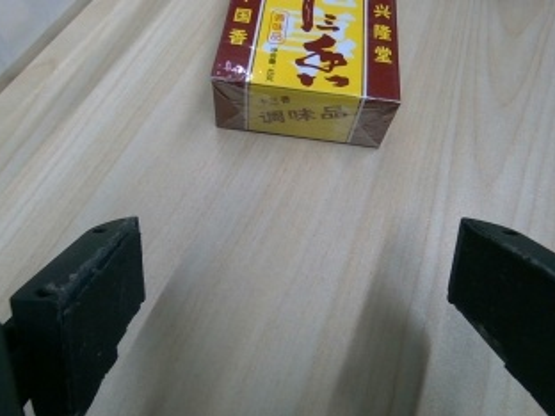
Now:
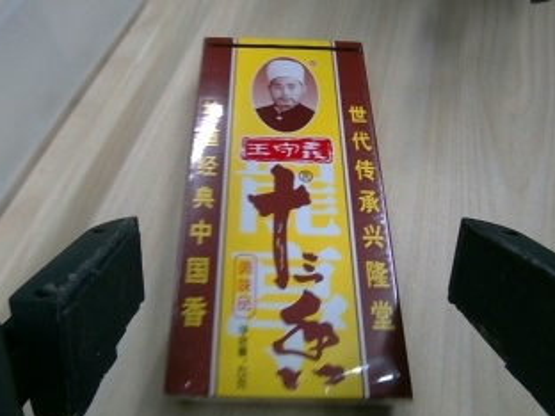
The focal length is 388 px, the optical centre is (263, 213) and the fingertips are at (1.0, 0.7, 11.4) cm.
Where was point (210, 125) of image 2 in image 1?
out of view
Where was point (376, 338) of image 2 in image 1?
[376, 66]
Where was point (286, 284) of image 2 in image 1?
[309, 29]
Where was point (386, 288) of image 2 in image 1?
[388, 41]
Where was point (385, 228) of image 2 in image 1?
[392, 8]
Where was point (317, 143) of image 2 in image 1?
out of view
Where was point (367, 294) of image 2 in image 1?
[372, 42]
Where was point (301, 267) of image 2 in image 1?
[323, 21]
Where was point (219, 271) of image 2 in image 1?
[259, 17]
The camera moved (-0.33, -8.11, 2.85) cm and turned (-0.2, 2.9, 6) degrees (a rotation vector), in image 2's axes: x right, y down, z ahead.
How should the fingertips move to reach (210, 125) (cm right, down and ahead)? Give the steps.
In image 1: out of view, so can't triangulate
Depth ≈ 12.2 cm
Right of the camera = (x - centre x) × depth / focal length = (210 - 263) × 12.2 / 388 = -1.7 cm
Down from the camera = (y - centre y) × depth / focal length = (125 - 213) × 12.2 / 388 = -2.8 cm
From the fingertips = (right, down, depth) - fingertips = (-1.7, -2.8, 12.2) - (1.0, 0.7, 11.4) = (-2.7, -3.5, 0.8) cm
Between the fingers? no
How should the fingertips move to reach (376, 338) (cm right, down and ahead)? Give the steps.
In image 1: (376, 66)
Lens distortion: small
Without the rotation = (376, 66) rotated by (0.2, -2.9, -6) degrees = (339, 56)
Parallax in y = 56 - 338 = -282 px
Pixels from centre = 56 - 213 = -157 px
Depth = (focal length × move down - pixels from centre × move ahead) / parallax = (388 × (-8.11) - (-157) × 2.85) / (-282) = (-3146.68 - (-447.45)) / (-282) = -2699.23 / (-282) = 9.6 cm
Right of the camera = (x - centre x) × depth / focal length = (376 - 263) × 9.6 / 388 = 2.8 cm
Down from the camera = (y - centre y) × depth / focal length = (338 - 213) × 9.6 / 388 = 3.1 cm
From the fingertips = (right, down, depth) - fingertips = (2.8, 3.1, 9.6) - (1.0, 0.7, 11.4) = (1.8, 2.4, -1.8) cm
Between the fingers? maybe
